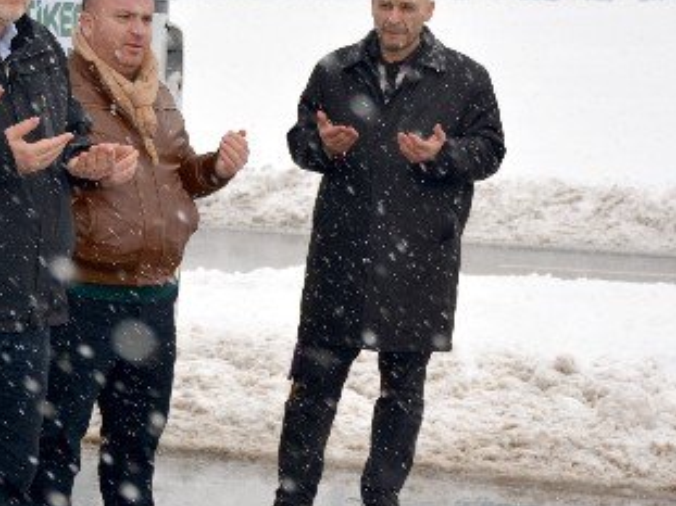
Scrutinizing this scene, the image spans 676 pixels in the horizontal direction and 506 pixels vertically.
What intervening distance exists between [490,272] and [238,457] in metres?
7.47

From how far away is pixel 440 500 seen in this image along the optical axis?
24.4 feet

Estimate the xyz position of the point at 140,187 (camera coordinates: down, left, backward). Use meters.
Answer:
(-0.19, 0.58, -5.89)

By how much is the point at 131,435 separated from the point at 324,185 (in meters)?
1.44

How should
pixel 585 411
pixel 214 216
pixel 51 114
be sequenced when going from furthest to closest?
1. pixel 214 216
2. pixel 585 411
3. pixel 51 114

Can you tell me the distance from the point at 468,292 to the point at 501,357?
3.56 metres

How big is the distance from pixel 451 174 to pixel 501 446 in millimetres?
1591

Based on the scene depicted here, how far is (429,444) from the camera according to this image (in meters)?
8.18

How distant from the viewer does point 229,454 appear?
8.16m

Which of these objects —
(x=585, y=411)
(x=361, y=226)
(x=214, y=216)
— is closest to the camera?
(x=361, y=226)

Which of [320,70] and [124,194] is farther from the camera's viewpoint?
[320,70]

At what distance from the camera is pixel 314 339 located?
23.3ft

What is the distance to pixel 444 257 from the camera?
7.08 meters

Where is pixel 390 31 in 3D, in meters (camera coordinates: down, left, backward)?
(-0.76, -0.18, -6.97)

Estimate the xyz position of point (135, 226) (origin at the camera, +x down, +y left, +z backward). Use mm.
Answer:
(-77, 589, -5837)

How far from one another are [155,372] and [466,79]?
1759 millimetres

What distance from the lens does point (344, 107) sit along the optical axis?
23.2 ft

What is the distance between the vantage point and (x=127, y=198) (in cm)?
586

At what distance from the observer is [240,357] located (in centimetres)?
954

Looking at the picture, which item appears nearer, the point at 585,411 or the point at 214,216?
the point at 585,411

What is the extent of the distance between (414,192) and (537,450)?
1.52 meters

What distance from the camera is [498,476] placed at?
7.80 m
